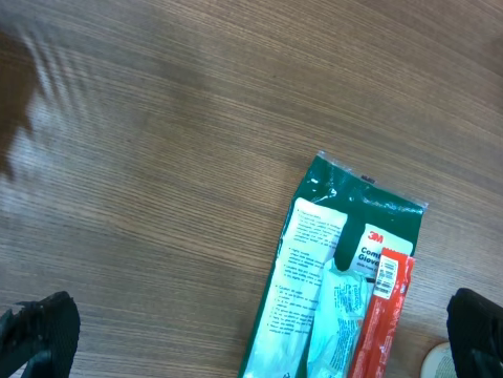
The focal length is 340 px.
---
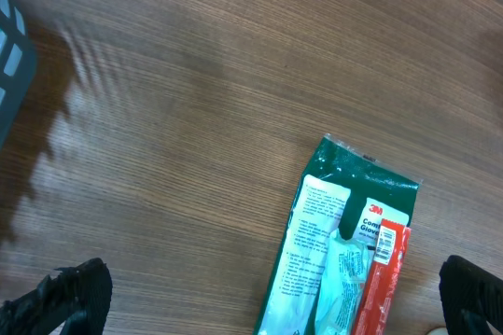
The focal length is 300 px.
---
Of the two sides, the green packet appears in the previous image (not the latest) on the right.
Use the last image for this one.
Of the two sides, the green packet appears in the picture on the right.
